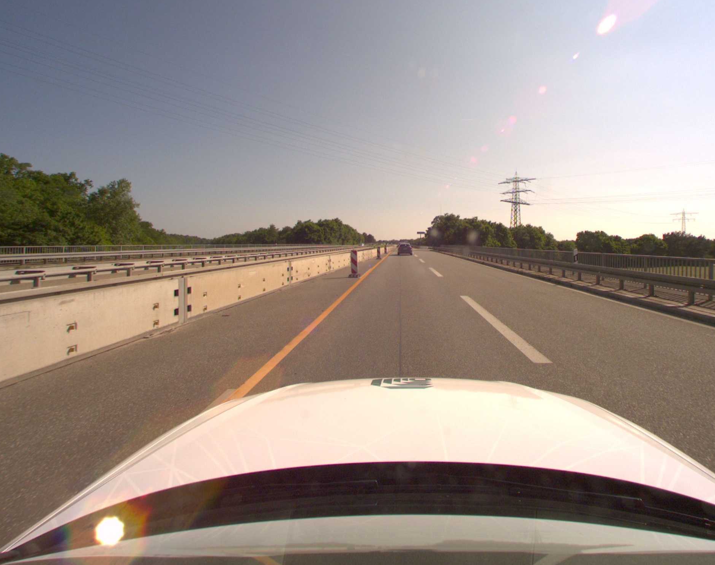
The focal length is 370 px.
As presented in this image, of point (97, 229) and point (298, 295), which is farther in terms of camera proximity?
point (97, 229)

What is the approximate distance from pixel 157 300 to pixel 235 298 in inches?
108

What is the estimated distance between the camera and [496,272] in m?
18.2

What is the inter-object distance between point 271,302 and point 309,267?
5.70 metres

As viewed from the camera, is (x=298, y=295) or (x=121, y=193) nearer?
(x=298, y=295)

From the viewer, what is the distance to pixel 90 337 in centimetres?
550

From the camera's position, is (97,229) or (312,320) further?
(97,229)

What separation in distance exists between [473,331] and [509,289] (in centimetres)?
605

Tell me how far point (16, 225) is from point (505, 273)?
47413 mm

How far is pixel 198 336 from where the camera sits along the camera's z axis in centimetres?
659

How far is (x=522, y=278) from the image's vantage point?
48.7ft

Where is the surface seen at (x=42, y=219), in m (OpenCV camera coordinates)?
(-30.37, -6.29, 39.03)

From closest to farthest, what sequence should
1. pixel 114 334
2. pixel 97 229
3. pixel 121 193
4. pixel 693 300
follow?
pixel 114 334 → pixel 693 300 → pixel 97 229 → pixel 121 193

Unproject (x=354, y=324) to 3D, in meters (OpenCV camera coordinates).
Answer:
(-0.01, 0.74, 6.96)

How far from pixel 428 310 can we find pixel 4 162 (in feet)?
295

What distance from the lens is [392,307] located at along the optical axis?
8.67 metres

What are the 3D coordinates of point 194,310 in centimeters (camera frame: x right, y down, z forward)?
(-313, 51, 772)

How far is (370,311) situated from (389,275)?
9.00 metres

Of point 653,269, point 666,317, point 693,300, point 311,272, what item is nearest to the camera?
point 666,317

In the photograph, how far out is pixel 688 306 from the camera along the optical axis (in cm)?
748

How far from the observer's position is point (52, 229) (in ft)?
136

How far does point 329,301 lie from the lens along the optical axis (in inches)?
383

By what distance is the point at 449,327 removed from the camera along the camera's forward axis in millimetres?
6471
